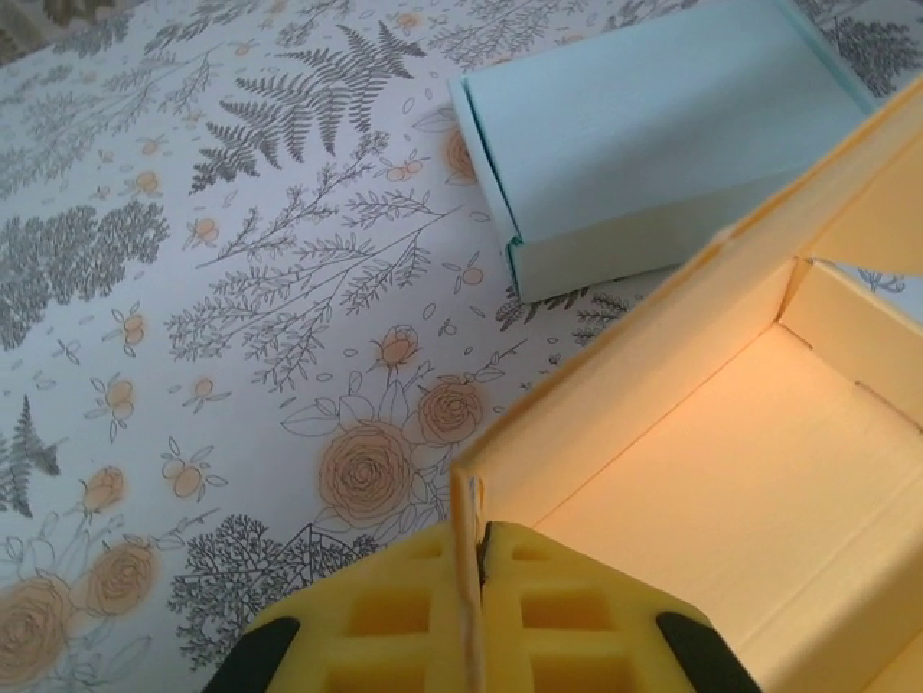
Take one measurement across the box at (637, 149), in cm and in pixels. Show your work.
Physical size ≈ 15.3 cm
Endpoints: (486, 194), (861, 84)
Apparent size = sqrt((861 - 486)^2 + (194 - 84)^2) = 391 px
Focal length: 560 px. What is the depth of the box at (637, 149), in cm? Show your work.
Distance from the camera = focal length * physical size / apparent size = 560 * 15.3 / 391 = 21.9 cm
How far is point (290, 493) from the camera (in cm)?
22.7
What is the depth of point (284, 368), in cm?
25.3
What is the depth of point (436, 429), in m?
0.230
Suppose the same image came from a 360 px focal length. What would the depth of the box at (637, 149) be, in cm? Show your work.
Distance from the camera = focal length * physical size / apparent size = 360 * 15.3 / 391 = 14.1 cm
